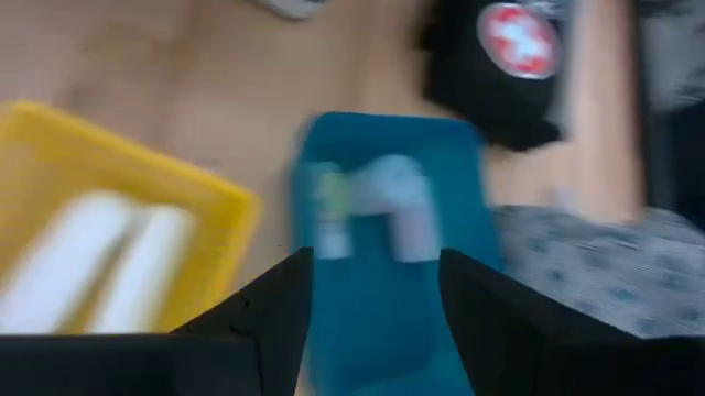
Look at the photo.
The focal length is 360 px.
(1) To reach the patterned cloth at (622, 271) from the image centre, should the gripper move away from or towards the image's right edge?
Solution: towards
(2) If this image were displayed normally, would the part of the yellow basket at (64, 158) show up on the left or right half?
Solution: left
